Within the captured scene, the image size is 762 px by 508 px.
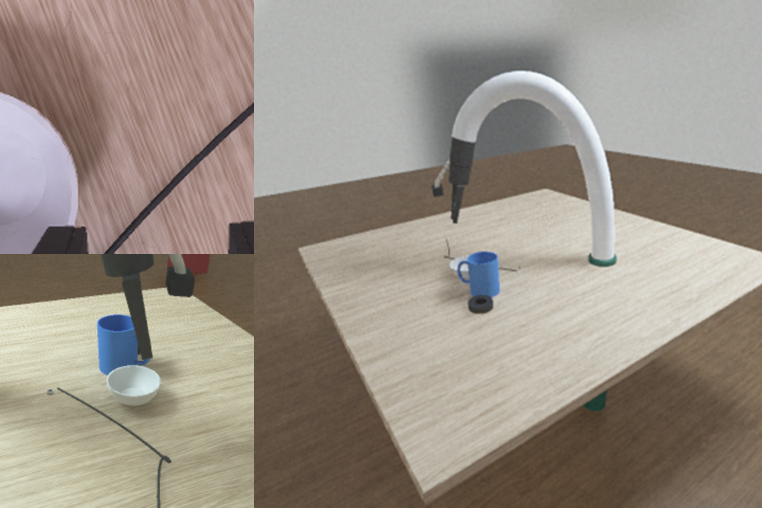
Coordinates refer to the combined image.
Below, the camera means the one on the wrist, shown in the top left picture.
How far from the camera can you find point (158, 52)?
0.24m

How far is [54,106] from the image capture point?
244 mm

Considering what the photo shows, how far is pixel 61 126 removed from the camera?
0.803 ft

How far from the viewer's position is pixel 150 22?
0.773 ft

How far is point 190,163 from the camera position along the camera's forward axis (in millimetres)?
240

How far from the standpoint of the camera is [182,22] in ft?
0.77
